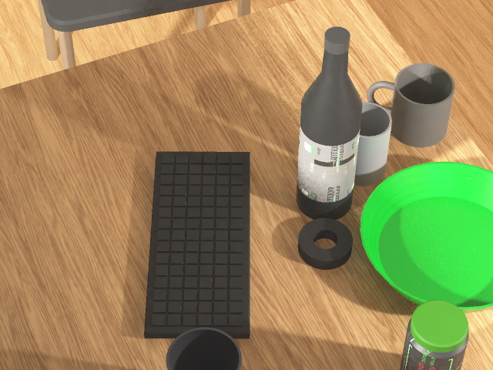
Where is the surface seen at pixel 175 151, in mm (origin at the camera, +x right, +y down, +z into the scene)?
(-99, -46, 1727)

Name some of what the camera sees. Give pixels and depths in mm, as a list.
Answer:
- keyboard (199, 244): 1620 mm

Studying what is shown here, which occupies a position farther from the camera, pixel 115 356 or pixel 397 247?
pixel 397 247

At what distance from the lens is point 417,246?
163.2 centimetres

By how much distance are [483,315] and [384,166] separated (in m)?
0.256

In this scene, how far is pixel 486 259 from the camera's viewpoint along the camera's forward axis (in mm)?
1619

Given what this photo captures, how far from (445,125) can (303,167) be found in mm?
252

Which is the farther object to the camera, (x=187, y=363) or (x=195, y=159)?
(x=195, y=159)

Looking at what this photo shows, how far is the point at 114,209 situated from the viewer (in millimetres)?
1676

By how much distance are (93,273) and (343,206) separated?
13.35 inches

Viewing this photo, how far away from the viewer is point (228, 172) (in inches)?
66.80

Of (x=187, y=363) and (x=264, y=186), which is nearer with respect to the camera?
(x=187, y=363)

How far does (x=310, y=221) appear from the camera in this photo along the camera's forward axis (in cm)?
163.9

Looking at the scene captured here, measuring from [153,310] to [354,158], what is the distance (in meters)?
0.320

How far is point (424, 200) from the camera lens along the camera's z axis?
168.3cm

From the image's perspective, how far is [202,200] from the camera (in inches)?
65.51

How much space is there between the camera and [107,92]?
1818mm

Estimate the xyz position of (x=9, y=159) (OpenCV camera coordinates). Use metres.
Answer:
(-0.329, -0.035, 1.732)
